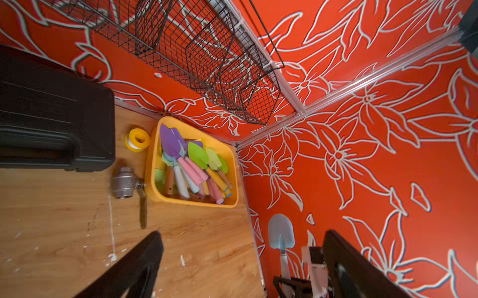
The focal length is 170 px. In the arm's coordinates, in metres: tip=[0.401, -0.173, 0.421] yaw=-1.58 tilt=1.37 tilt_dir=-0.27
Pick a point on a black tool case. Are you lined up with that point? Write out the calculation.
Black tool case: pixel (57, 109)
Going straight down, the gripper lands at: (41, 290)
Offset right in the image ≈ -0.147 m (measured parallel to the ground, though from here the point appears right of the landing spot)
Offset up in the image ≈ 0.235 m
Image right, in the arm's axes = (cos(yaw), sin(yaw)) = (cos(-1.58), sin(-1.58)) = (-0.009, -1.000)
Image up, in the arm's axes = (-sin(yaw), cos(yaw)) = (1.000, -0.009)
Move = offset right · image right + offset up · image up = -0.147 · (-0.009, -1.000) + 0.235 · (1.000, -0.009) = (0.236, 0.145) m
Target = tip + move = (0.401, -0.173) + (0.236, 0.145) = (0.637, -0.028) m
Length of the move = √(0.236² + 0.145²) = 0.277 m
Lined up (within 0.02 m)? 0.277 ≥ 0.02, so no
